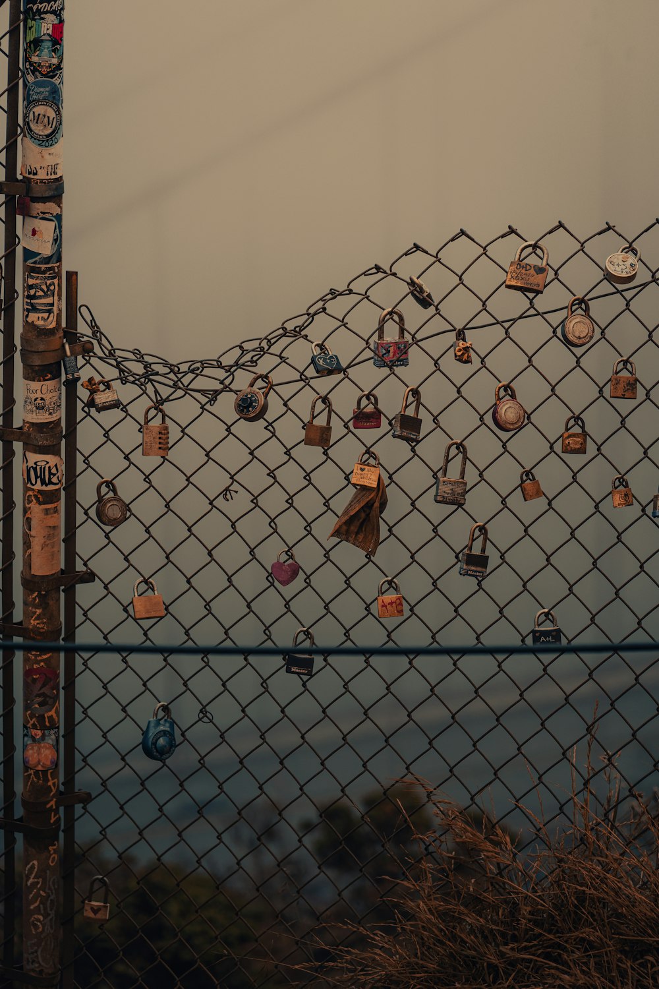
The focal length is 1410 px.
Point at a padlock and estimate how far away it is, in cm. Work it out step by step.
Pixel: (451, 484)
Edge pixels: (449, 504), (457, 441)
Apparent size = sqrt((457 - 449)^2 + (504 - 441)^2) = 64 px
Actual size: about 9.2 cm
Depth = focal length * actual size / apparent size = 1410 * 9.2 / 64 = 202.7 cm
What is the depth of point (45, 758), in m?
1.901
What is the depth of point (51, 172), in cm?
181.8
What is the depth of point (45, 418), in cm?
186.5
